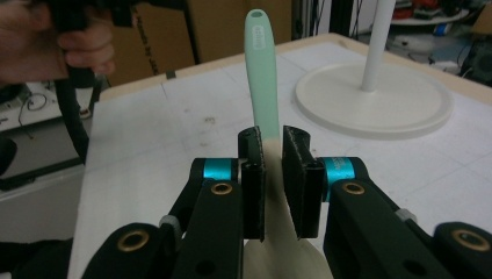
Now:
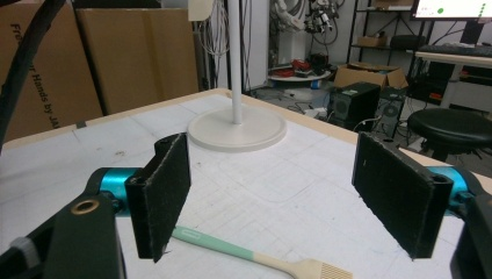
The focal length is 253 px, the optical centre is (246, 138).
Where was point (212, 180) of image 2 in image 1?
hidden
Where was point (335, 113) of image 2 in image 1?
[475, 71]
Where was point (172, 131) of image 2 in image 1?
[274, 94]
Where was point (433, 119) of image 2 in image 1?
out of view
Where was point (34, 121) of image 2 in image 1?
[136, 63]
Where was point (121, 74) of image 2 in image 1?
[212, 16]
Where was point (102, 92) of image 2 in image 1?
[194, 35]
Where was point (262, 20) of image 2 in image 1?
out of view
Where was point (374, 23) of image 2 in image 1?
out of view
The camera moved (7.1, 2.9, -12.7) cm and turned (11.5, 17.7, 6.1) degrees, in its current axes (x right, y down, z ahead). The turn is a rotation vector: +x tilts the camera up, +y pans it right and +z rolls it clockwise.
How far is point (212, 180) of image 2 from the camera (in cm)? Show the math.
Match in image 1: hidden, so can't triangulate
Depth ≈ 38.0 cm
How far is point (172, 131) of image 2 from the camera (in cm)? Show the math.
Match in image 1: (274, 94)
Lens distortion: small
Without the rotation = (274, 94) rotated by (-11.5, -17.7, -6.1) degrees = (193, 147)
Disparity in x = 193 - 172 = 21 px
Pixels from centre = 193 - 246 = -53 px
Depth = (focal length * move right - pixels from centre * move ahead) / disparity = (253 * 7.1 - (-53) * (-12.7)) / 21 = (1796.3 - 673.1) / 21 = 1123.2 / 21 = 53.5 cm
